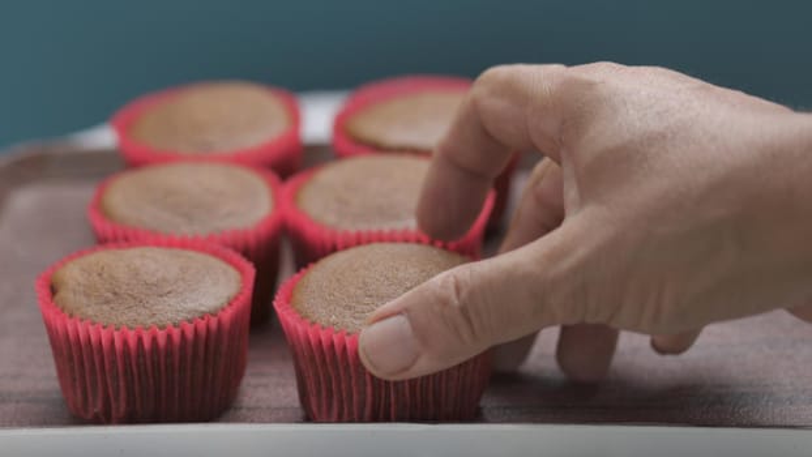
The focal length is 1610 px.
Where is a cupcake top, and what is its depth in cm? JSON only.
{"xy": [144, 286], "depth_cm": 50.4}
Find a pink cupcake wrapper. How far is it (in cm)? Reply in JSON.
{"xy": [149, 355], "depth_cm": 49.1}
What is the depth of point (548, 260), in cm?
41.1
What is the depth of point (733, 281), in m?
0.400
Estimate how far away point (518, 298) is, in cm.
41.4
